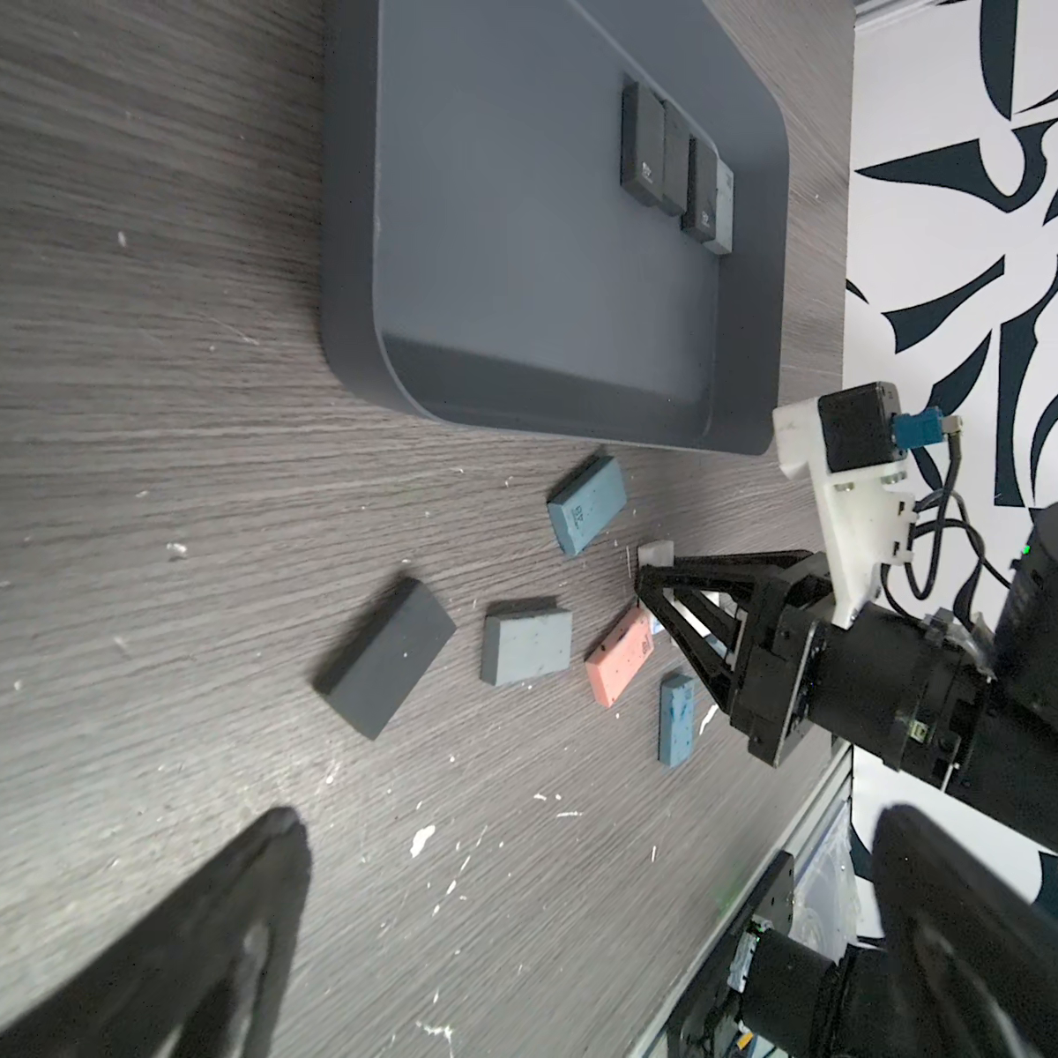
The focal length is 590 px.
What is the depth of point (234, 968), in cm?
8.0
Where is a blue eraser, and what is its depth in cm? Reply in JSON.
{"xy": [584, 504], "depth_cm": 27.2}
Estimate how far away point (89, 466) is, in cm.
13.8
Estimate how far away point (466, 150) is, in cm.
21.6
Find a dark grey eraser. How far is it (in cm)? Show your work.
Position in the image: (378, 670)
Opposite edges: (359, 632), (418, 681)
Size in pixels = √((418 - 359)² + (681 - 632)²) = 77 px
Real size ≈ 2.6 cm
Distance = focal length · real size / size in pixels = 590 · 2.6 / 77 = 19.9 cm
